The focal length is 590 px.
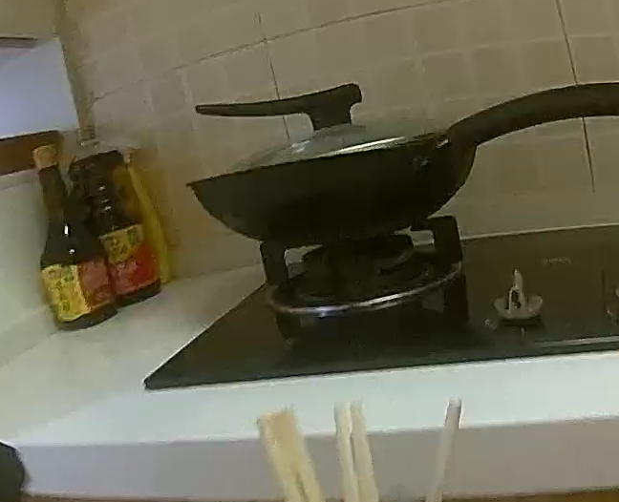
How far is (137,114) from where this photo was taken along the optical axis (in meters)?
0.988

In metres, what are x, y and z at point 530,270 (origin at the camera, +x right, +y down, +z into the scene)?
(0.229, 0.013, 0.582)

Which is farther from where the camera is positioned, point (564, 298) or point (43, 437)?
point (564, 298)

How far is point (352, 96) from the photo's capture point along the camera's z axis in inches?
24.50

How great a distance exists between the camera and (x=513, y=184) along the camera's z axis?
33.38 inches

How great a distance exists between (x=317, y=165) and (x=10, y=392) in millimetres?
411

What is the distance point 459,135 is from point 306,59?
47.9 cm

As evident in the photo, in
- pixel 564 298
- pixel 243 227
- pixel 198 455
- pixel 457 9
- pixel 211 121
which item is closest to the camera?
pixel 198 455

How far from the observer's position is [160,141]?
987mm

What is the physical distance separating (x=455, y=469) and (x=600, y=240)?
0.449 metres

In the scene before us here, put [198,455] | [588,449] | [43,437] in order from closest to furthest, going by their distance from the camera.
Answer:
1. [588,449]
2. [198,455]
3. [43,437]

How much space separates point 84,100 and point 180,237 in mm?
319

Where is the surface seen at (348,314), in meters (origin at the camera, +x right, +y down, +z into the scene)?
(0.037, 0.060, 0.559)

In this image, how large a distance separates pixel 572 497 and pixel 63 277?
0.706m

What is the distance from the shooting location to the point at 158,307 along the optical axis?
821mm

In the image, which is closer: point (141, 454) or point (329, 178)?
point (141, 454)

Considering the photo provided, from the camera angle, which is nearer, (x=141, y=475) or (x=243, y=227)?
(x=141, y=475)

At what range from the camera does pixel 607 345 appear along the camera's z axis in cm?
36.9

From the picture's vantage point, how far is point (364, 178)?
0.512 meters

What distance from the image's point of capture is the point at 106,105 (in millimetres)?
999

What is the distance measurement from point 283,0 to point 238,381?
0.664 m

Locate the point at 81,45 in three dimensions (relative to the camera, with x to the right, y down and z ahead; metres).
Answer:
(-0.405, -0.399, 0.985)

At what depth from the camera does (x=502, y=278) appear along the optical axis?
0.575 meters
